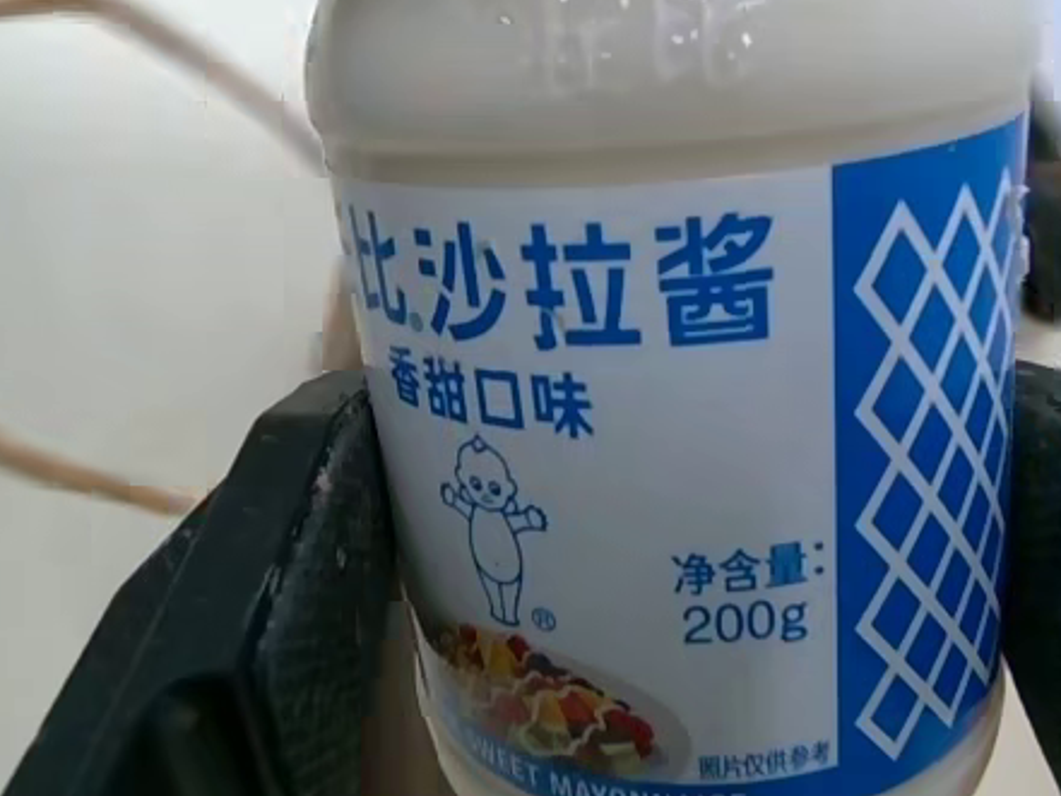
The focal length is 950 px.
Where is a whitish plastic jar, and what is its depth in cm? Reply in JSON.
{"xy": [674, 42], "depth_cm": 5.7}
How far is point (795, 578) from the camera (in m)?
0.066
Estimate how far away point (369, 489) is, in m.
0.078
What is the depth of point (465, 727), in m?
0.079
